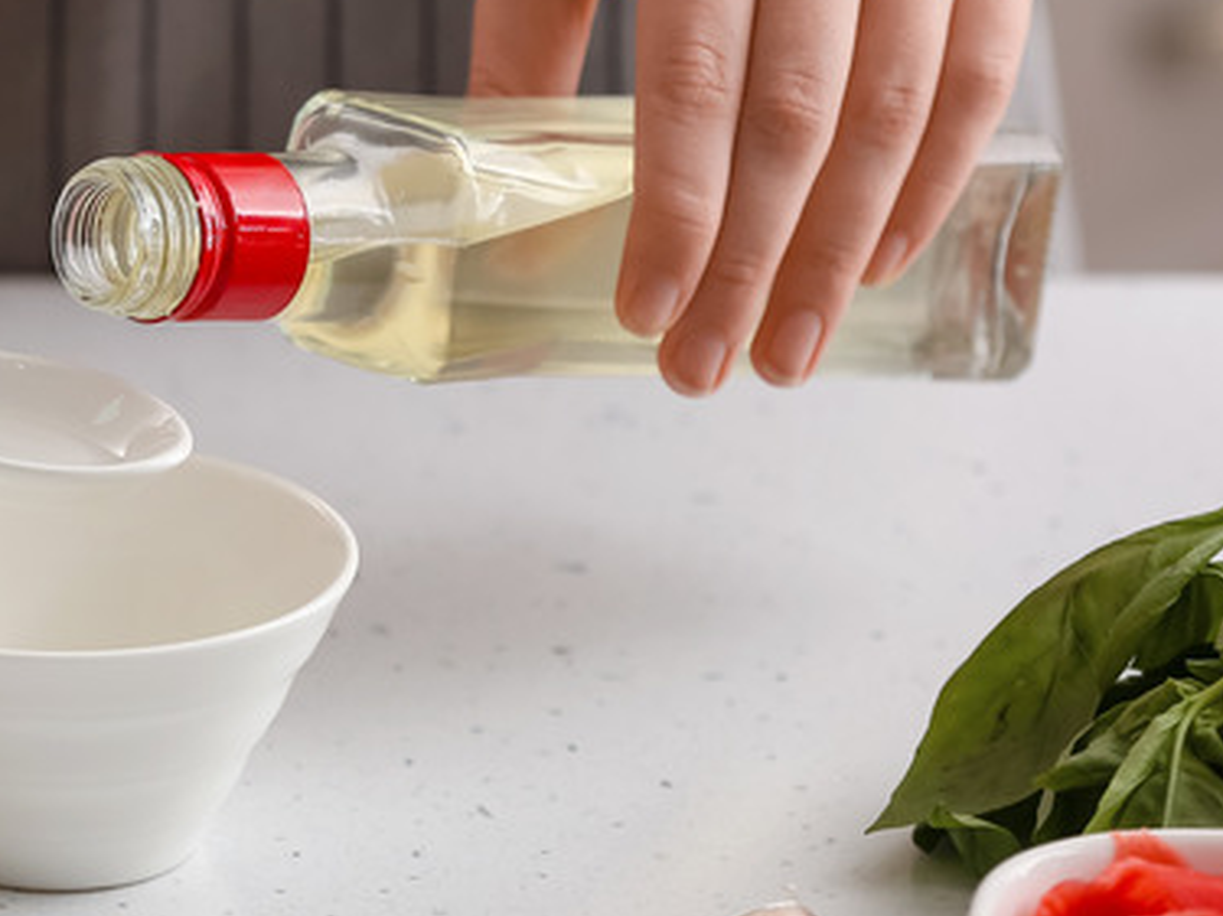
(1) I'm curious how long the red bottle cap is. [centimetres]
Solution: Maybe 3 centimetres.
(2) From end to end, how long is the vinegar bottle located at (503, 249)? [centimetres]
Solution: 21 centimetres, roughly.
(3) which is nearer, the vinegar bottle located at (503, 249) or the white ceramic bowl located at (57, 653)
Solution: The white ceramic bowl.
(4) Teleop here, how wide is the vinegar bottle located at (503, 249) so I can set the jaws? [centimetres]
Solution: About 6 centimetres.
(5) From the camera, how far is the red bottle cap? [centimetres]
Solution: Somewhere near 74 centimetres.
